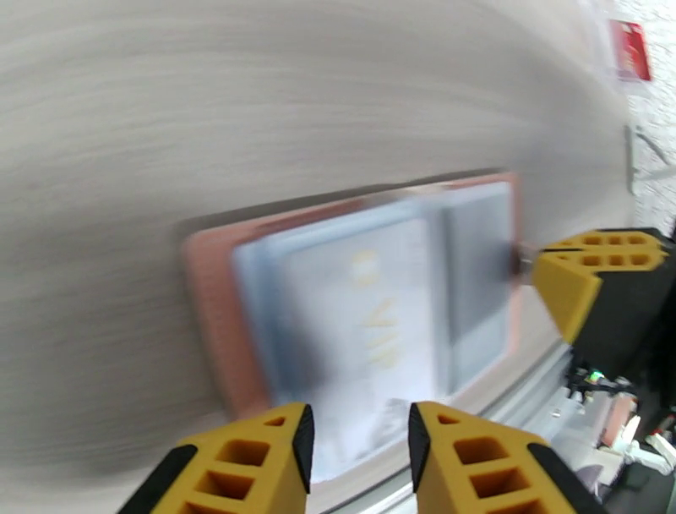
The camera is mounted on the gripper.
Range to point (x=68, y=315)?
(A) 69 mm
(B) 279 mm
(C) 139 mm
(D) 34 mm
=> A
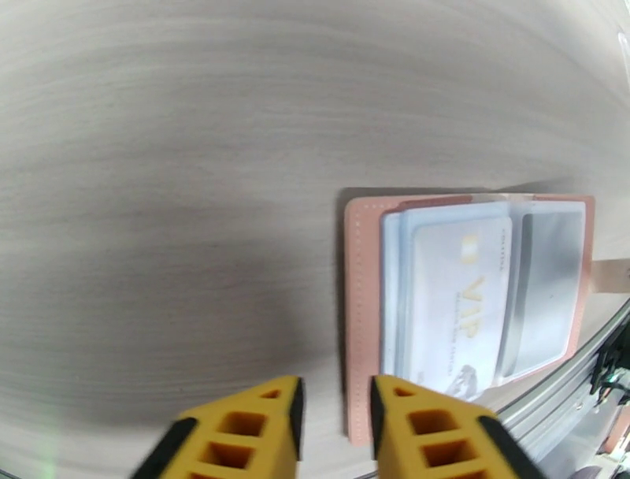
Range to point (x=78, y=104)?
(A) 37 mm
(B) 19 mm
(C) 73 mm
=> C
